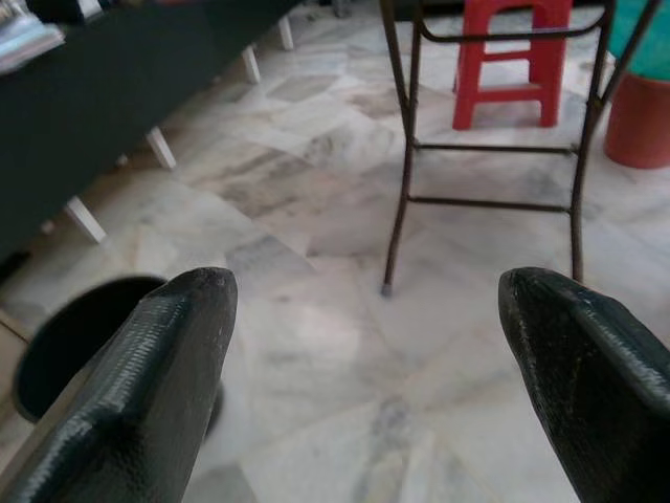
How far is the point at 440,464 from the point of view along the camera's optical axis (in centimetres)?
76.3

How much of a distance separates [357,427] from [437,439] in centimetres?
15.1

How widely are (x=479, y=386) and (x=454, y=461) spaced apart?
155 mm

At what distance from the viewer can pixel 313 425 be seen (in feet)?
2.773

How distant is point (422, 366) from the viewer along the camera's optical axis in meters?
0.892

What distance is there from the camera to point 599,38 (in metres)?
0.805

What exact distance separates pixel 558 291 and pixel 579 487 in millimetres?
33

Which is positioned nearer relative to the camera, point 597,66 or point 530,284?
point 530,284

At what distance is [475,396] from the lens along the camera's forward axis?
834mm

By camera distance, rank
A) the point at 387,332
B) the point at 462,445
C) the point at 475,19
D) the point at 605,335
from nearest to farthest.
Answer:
the point at 605,335, the point at 462,445, the point at 387,332, the point at 475,19

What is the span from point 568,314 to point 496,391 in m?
0.847

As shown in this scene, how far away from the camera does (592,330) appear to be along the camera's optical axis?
2.65 inches

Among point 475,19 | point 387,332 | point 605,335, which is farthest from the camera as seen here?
point 475,19

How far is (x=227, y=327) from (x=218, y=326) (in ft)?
0.038

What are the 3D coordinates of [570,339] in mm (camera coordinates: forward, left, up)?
(72, -39, -14)

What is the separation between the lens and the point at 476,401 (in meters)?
0.827

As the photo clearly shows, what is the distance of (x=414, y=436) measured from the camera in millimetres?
802

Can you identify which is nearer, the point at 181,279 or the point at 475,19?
the point at 181,279

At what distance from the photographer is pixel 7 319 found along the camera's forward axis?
0.885 m

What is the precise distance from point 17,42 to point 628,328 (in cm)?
122.4

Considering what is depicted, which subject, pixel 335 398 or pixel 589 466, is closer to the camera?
pixel 589 466

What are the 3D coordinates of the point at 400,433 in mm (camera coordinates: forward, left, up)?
(810, -116, -340)

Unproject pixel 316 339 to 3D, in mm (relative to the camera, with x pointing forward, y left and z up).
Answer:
(977, 52, -195)
